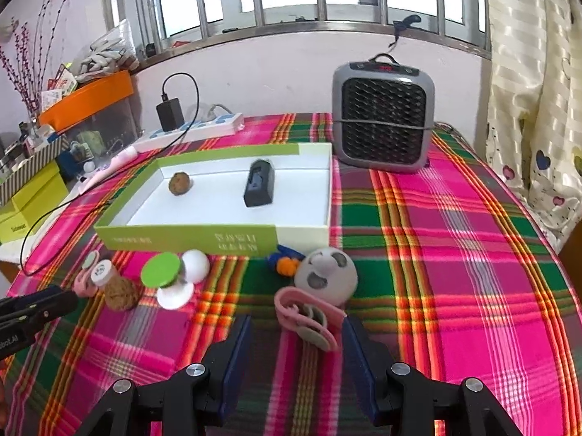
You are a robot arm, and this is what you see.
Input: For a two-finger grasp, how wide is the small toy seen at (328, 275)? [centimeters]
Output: About 4.0 centimeters.
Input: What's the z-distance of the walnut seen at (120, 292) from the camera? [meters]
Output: Approximately 0.163 meters.
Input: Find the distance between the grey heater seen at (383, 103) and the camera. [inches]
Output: Depth: 8.8 inches.
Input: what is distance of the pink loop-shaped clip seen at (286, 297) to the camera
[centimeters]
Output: 15.8 centimeters or so.
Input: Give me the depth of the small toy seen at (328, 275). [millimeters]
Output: Roughly 165 millimeters.
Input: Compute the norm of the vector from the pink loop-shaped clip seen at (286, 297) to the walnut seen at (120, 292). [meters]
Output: I'd say 0.130 meters.
